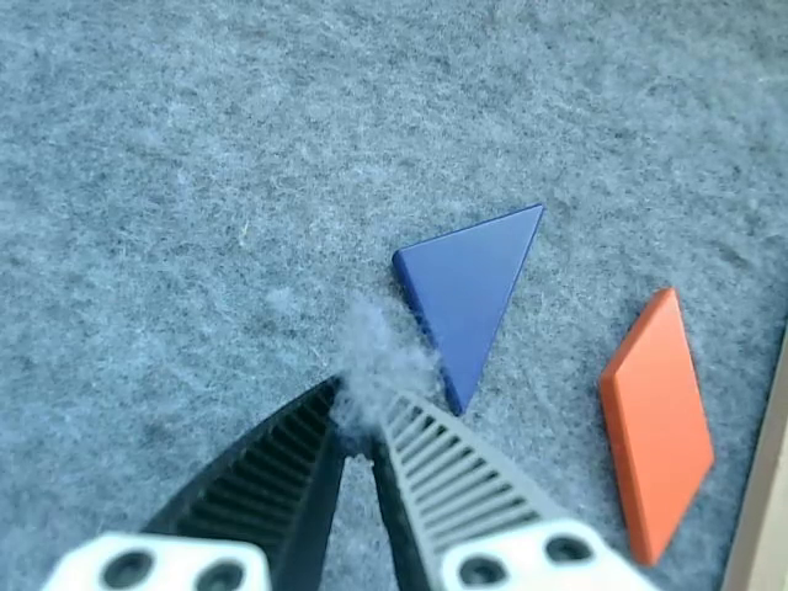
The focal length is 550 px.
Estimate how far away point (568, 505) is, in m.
0.14
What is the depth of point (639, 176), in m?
0.17
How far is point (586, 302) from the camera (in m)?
0.16
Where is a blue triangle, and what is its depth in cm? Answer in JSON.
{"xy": [475, 289], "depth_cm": 14.6}
